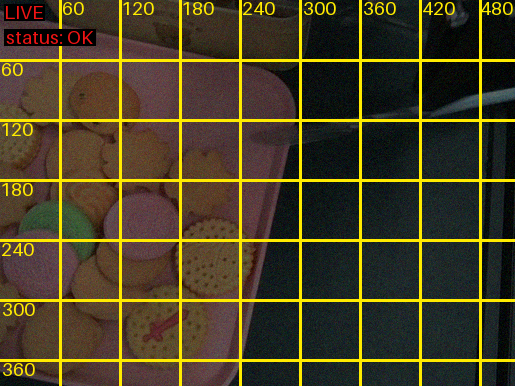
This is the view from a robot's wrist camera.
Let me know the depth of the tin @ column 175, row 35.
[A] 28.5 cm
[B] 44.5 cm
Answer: A
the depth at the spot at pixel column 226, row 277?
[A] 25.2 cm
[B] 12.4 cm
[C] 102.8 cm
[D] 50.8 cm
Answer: A
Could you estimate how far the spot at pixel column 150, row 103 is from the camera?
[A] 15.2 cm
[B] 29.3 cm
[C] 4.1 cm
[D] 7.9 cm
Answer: B
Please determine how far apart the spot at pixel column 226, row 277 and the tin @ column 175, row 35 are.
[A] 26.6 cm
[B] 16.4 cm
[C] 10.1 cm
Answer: B
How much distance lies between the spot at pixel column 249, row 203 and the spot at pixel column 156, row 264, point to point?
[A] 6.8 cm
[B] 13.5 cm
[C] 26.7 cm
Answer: A
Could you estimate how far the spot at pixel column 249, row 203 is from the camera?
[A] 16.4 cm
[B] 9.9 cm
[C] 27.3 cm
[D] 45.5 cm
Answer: C
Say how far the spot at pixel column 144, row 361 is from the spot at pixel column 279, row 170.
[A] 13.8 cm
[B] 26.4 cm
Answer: A
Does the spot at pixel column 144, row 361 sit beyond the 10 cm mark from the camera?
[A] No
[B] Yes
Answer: B
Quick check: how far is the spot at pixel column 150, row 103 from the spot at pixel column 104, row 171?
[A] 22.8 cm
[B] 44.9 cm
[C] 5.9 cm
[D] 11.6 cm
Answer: C
